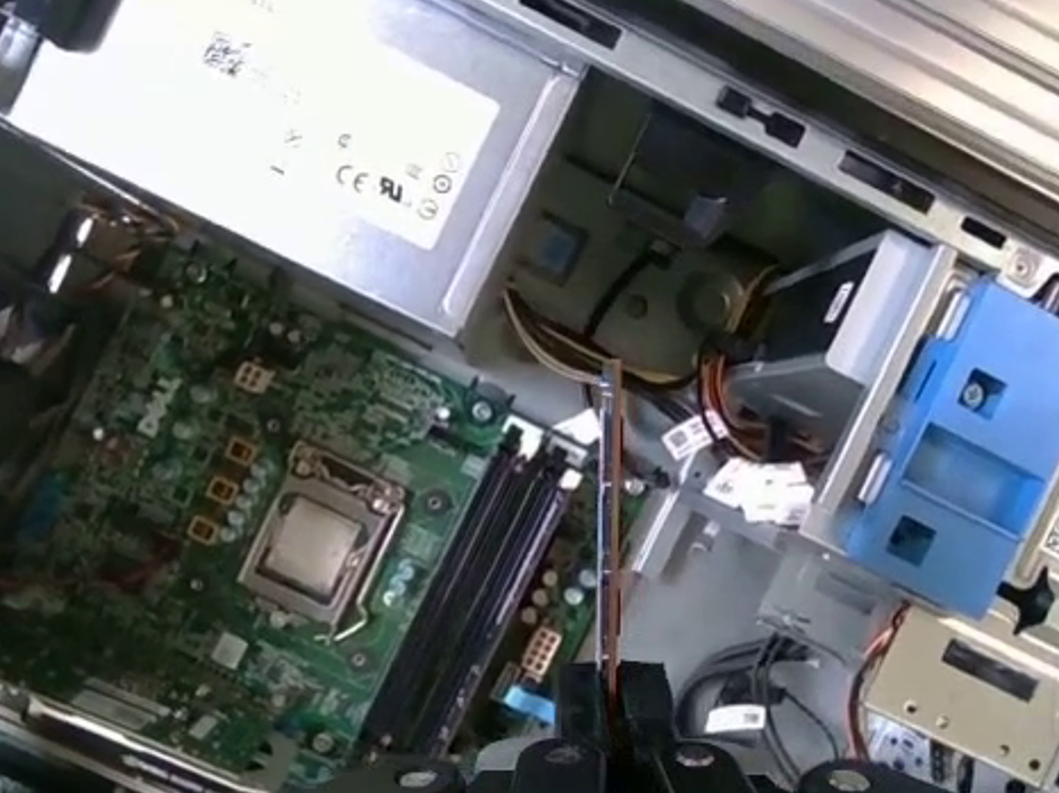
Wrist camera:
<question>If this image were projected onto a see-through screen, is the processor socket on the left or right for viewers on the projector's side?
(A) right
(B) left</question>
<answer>B</answer>
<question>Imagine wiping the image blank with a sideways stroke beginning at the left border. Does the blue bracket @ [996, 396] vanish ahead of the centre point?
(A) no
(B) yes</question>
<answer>A</answer>
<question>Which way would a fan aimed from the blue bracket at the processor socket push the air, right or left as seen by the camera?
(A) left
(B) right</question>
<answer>A</answer>
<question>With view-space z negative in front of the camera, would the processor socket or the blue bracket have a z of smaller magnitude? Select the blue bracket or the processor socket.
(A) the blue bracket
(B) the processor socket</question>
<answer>A</answer>
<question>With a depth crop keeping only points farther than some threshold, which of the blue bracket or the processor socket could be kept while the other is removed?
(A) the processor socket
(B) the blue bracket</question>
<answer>A</answer>
